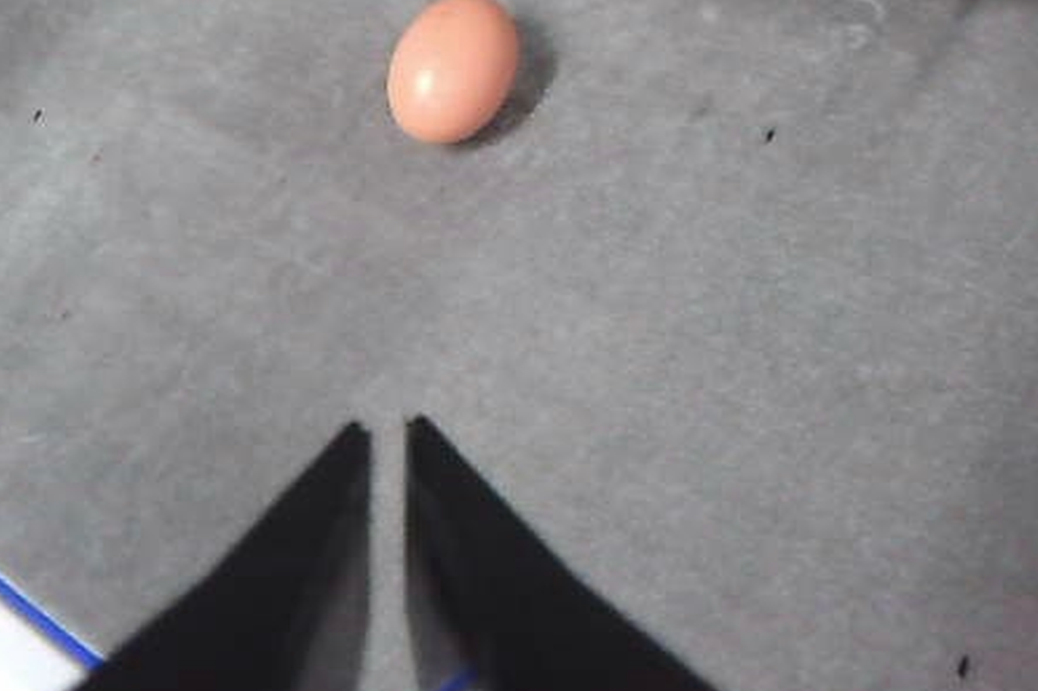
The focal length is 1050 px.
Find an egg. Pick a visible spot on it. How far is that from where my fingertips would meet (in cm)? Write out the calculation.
Where the fingertips would meet: at (392, 451), depth ≈ 12.3 cm
Egg: at (451, 73), depth ≈ 36.6 cm
Forward = object depth − fingertip depth = 36.6 − 12.3 = 24.3 cm
Right of the fingertips ≈ 2.2 cm
Down from the fingertips ≈ -7.3 cm
Straight-line distance = √(forward² + right² + down²) = √(24.3² + 2.2² + (-7.3)²) = 25.5 cm
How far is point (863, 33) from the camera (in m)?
0.360
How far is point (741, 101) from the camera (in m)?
0.364
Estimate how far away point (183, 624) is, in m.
0.079
